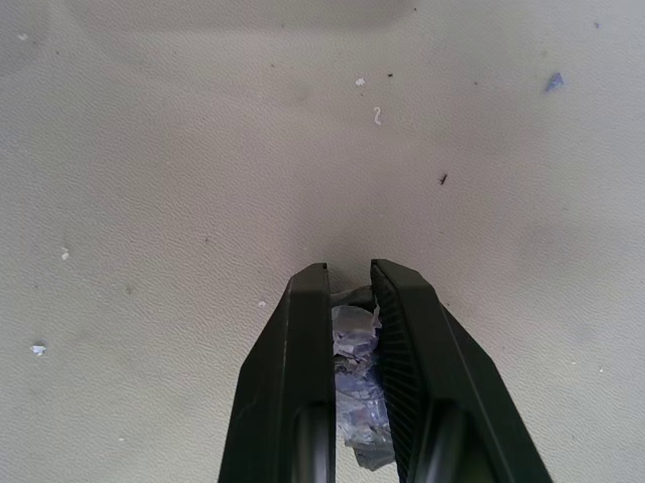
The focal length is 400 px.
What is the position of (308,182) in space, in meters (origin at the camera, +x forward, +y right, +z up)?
(0.100, -0.002, 0.015)

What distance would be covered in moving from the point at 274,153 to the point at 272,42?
0.028m

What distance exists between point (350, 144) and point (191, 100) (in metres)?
0.041

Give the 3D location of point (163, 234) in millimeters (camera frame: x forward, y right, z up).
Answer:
(97, -37, 2)

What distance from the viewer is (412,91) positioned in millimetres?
102

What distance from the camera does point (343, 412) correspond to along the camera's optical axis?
8.5 centimetres

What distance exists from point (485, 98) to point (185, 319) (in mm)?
96

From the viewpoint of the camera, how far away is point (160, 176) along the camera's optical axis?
96mm

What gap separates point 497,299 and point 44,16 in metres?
0.133

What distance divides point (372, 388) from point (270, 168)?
57 mm

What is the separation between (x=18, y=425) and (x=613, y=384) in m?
0.157

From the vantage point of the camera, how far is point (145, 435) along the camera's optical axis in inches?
3.92

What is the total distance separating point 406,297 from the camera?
7.4 cm

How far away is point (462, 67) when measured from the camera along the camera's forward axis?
0.339 feet

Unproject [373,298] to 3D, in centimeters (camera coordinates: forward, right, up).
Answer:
(9.1, 1.3, -1.3)

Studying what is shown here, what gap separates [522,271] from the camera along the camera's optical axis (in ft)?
0.344

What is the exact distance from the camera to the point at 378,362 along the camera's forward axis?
83 mm

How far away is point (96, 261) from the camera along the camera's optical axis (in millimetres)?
97
